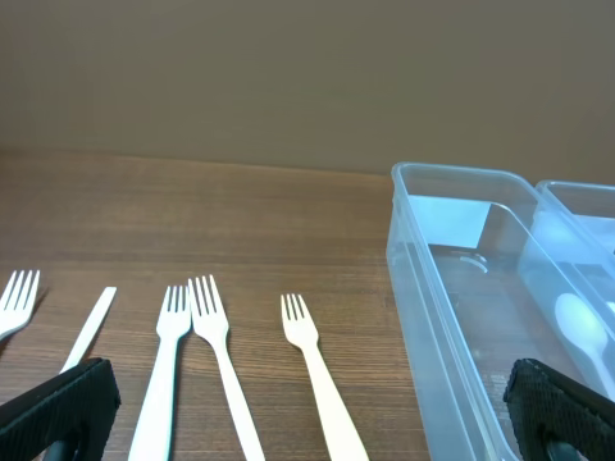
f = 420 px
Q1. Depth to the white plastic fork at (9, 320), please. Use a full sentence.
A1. From the lens, the white plastic fork at (9, 320) is about 0.322 m away.

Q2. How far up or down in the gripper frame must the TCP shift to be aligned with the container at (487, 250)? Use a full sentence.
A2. The up/down move of the end effector in its own frame that lines it up with the container at (487, 250) is 0.143 m down.

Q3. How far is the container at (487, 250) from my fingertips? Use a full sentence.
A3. Right now, the container at (487, 250) is 0.398 m from the gripper tips.

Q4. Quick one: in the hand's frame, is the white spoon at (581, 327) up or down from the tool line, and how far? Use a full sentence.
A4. The up/down move of the end effector in its own frame that lines it up with the white spoon at (581, 327) is 0.145 m down.

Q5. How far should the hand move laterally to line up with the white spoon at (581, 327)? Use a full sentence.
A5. The side offset from the fingertips to the white spoon at (581, 327) works out to 0.216 m right.

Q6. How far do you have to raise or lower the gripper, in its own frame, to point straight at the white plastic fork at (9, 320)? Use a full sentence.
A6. For the arm to point straight at the white plastic fork at (9, 320), its up/down shift in gripper coordinates is 0.132 m down.

